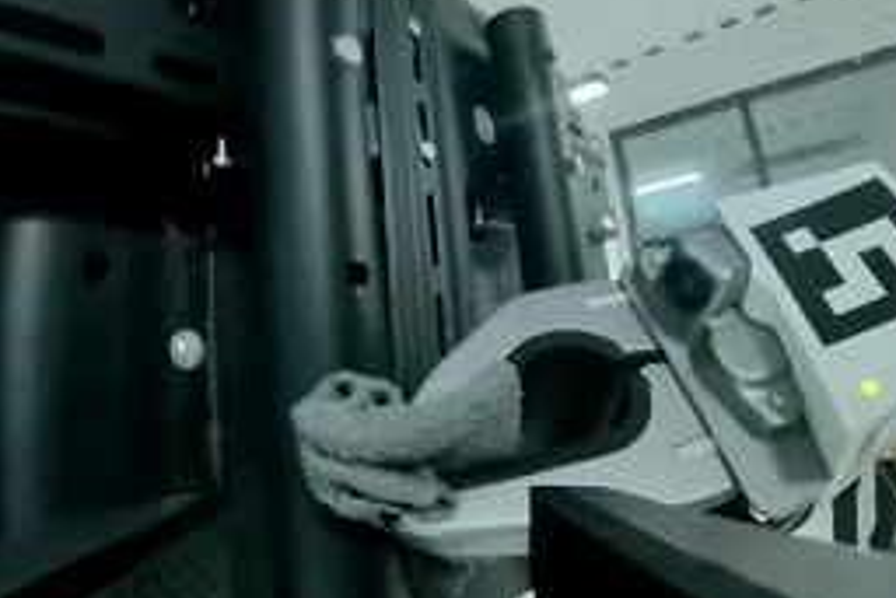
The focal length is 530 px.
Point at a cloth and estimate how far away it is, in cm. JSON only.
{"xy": [379, 452], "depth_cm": 13.2}
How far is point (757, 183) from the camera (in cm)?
314.6
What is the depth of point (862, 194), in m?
0.140
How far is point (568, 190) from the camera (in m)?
0.357
